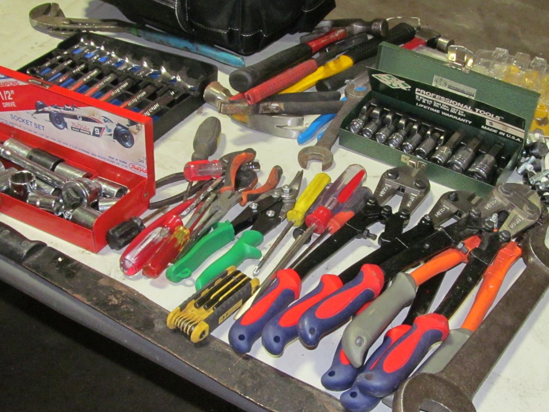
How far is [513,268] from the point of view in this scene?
3.38ft

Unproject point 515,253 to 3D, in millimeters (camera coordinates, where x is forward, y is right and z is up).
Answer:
(1010, 372, -73)

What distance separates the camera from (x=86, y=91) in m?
1.32

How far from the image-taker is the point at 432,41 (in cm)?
153

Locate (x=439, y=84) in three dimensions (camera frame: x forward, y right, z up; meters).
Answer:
(1.21, 0.30, 0.22)

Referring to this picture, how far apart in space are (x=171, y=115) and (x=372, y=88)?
380mm

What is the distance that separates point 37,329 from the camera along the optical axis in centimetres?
188

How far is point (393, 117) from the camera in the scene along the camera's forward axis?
49.3 inches

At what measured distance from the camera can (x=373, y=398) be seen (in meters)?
0.80

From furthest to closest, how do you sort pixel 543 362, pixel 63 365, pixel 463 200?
pixel 63 365, pixel 463 200, pixel 543 362

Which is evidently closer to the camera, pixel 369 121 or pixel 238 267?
pixel 238 267

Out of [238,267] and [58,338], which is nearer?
[238,267]

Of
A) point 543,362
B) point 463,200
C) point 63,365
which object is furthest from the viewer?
point 63,365

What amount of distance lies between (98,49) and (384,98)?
23.6 inches

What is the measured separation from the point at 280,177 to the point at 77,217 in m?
0.35

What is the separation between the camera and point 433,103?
3.99ft

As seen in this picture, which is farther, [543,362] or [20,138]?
[20,138]

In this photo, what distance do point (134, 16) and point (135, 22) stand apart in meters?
0.03

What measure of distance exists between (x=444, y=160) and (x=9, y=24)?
1036 mm

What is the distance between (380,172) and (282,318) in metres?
0.44

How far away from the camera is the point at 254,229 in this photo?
106 centimetres

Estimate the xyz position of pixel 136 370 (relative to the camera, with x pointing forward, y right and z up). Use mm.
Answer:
(1783, -369, -441)

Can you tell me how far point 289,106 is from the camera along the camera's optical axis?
1.28 m
